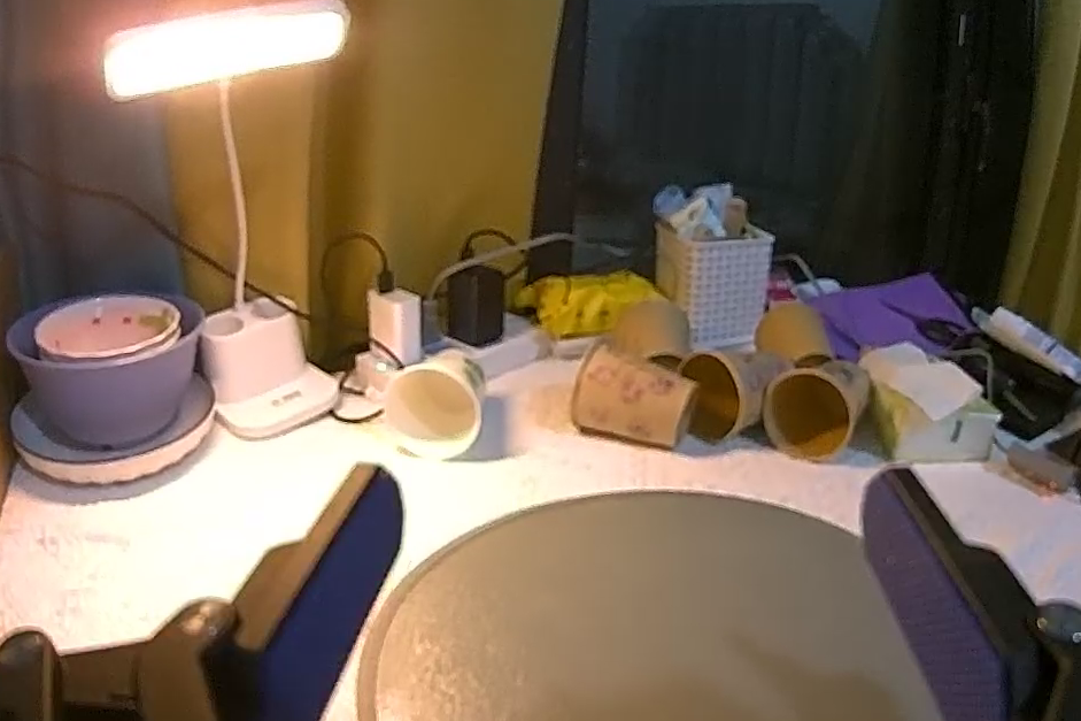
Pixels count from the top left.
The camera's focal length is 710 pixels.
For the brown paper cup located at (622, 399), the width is 0.060 m.
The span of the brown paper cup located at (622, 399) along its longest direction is 0.088 m.
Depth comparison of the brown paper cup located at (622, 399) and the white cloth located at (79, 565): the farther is the brown paper cup.
